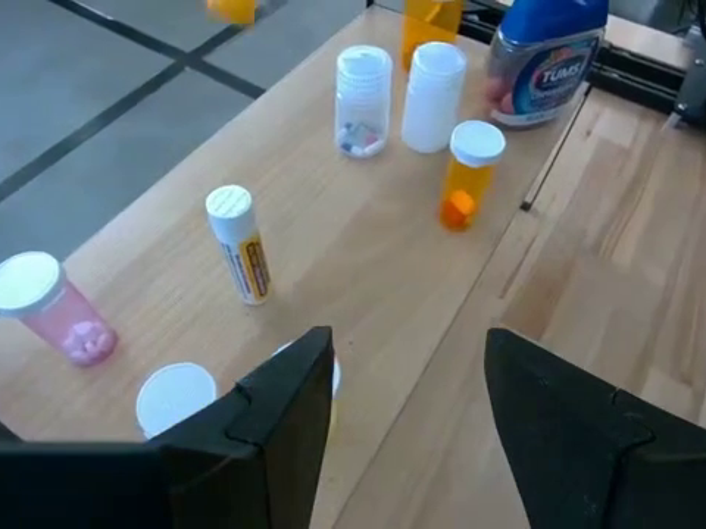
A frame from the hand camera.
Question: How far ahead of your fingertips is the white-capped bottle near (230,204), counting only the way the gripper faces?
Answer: 0.091 m

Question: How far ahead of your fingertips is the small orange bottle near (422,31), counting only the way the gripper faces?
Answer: 0.278 m

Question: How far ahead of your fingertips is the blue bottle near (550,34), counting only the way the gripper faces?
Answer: 0.208 m

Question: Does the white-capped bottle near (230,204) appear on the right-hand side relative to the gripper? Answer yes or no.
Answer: no

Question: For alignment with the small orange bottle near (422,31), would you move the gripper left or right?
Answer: right

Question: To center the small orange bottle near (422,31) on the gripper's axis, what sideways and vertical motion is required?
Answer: right: 0.023 m; up: 0.099 m

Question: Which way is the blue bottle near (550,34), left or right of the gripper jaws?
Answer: right

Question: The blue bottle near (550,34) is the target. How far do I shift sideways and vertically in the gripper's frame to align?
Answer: right: 0.091 m; up: 0.089 m

